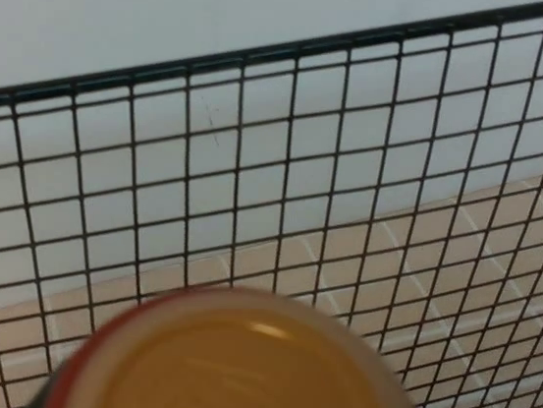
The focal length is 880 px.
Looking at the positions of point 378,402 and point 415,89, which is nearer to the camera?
point 378,402

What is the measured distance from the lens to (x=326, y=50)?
0.228 meters

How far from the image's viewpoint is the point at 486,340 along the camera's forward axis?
0.473m

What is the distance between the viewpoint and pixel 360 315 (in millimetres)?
472

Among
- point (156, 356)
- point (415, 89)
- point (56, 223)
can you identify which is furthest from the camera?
point (415, 89)

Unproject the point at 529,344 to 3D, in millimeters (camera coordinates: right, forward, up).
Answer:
(134, 476, -73)

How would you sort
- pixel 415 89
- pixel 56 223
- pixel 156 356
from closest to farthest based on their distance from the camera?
1. pixel 156 356
2. pixel 56 223
3. pixel 415 89

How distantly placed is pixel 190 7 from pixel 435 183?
8.50 inches

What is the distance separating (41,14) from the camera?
356 mm

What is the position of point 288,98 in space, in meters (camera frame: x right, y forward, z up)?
(0.008, 0.440, 0.052)

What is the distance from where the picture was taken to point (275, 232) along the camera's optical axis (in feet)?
1.615

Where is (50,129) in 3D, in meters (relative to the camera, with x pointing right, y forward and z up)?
(-0.099, 0.391, 0.034)

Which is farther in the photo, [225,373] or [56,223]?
[56,223]

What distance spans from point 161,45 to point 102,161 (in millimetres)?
64

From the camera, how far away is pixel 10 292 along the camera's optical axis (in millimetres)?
445

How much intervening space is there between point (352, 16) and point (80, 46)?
0.436 feet

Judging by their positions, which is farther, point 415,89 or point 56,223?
point 415,89

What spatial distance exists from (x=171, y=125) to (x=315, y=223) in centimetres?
12.4

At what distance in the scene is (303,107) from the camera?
0.449 metres

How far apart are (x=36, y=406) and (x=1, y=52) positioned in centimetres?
29.0

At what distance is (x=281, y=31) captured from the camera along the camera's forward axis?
0.415 metres

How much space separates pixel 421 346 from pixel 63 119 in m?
0.214

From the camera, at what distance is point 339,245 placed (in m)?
0.510
